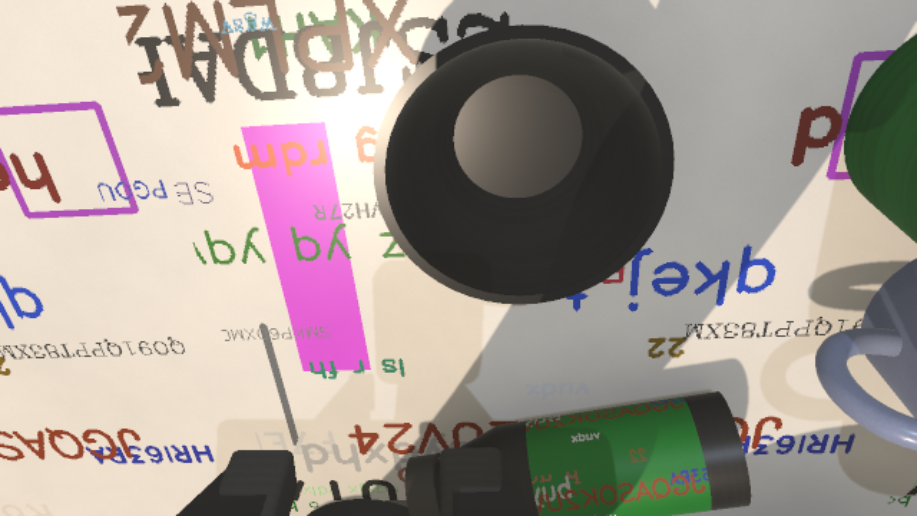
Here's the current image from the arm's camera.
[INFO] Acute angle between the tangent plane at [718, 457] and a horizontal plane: 41°
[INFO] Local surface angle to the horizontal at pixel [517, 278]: 71°
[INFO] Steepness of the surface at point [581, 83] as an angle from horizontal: 58°
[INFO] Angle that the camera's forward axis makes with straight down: 30°
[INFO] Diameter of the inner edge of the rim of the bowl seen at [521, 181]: 8.3 cm
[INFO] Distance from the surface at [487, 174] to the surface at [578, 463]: 12.2 cm
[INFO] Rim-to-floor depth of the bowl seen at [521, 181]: 3.7 cm
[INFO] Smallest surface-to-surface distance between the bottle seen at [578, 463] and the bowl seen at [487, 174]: 7.9 cm
